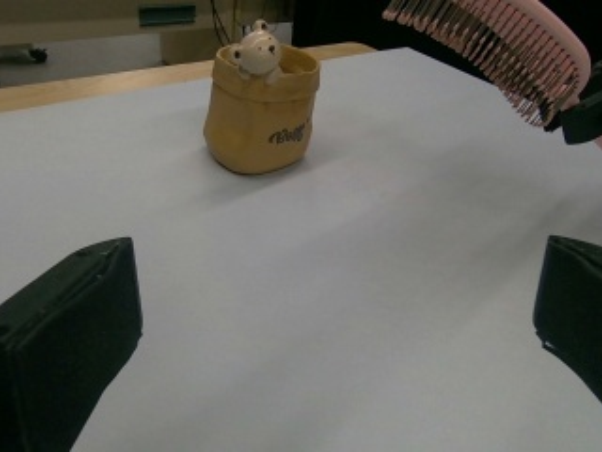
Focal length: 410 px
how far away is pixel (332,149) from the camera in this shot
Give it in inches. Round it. 14
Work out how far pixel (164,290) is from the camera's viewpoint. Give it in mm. 219
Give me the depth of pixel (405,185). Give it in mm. 339
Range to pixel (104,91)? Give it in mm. 422
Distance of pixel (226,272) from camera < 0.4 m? yes
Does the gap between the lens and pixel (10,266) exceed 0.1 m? yes
